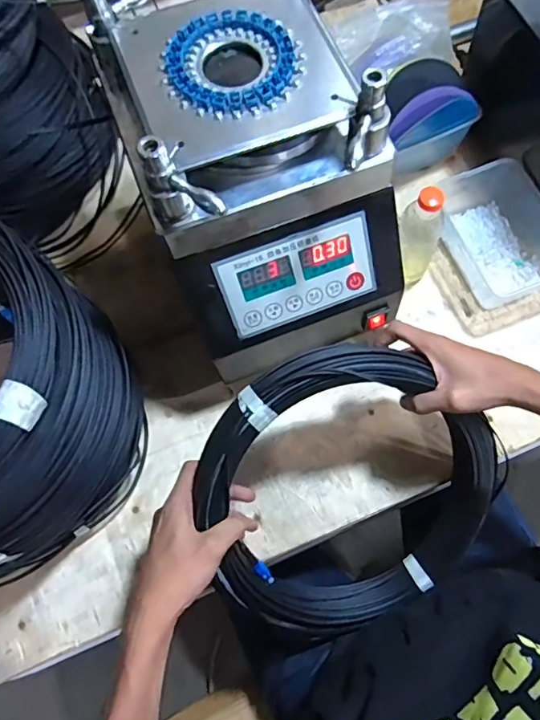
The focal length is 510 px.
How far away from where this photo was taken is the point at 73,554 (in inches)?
22.50

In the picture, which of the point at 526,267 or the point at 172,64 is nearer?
the point at 172,64

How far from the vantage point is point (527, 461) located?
4.033 ft

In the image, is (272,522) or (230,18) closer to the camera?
(230,18)

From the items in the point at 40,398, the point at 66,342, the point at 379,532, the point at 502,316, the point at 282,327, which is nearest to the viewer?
the point at 40,398

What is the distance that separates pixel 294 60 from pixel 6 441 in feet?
1.242

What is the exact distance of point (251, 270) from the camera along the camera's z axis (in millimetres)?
488

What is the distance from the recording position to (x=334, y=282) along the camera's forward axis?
0.512 meters

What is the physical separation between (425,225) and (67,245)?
466 mm

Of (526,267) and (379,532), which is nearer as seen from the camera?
(526,267)

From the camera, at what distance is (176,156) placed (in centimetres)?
40.6

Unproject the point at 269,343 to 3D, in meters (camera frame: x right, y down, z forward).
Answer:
(0.001, -0.018, 0.594)

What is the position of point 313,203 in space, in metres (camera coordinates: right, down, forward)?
(0.040, -0.137, 0.451)

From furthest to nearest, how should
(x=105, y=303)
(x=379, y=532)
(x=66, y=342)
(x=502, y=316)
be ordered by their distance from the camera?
1. (x=379, y=532)
2. (x=105, y=303)
3. (x=502, y=316)
4. (x=66, y=342)

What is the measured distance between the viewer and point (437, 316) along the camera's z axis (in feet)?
2.074

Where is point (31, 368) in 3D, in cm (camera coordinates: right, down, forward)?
(-18.6, 0.8, 42.2)

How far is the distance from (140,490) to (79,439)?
0.499 feet

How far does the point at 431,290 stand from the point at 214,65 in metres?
0.360

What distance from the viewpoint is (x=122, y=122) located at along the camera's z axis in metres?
0.500

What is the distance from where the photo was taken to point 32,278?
1.483 feet

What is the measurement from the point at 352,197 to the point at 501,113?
1.262ft

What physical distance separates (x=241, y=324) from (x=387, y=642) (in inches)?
12.86

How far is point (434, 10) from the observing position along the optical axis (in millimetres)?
625
